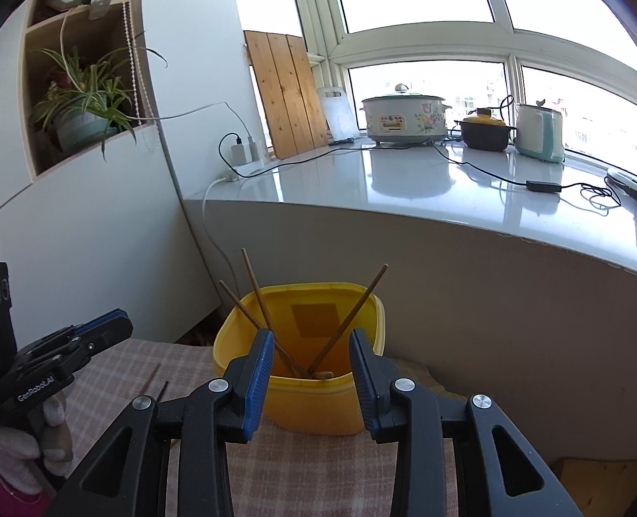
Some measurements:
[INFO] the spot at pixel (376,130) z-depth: 68.5 centimeters
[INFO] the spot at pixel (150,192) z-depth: 48.3 centimeters
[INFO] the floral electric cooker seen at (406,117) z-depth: 60.8 centimeters
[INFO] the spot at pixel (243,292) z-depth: 55.6 centimeters
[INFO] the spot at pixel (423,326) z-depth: 31.4 centimeters
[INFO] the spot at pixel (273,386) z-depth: 17.0 centimeters
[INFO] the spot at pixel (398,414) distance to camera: 6.7 centimeters
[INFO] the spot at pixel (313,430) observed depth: 23.6 centimeters
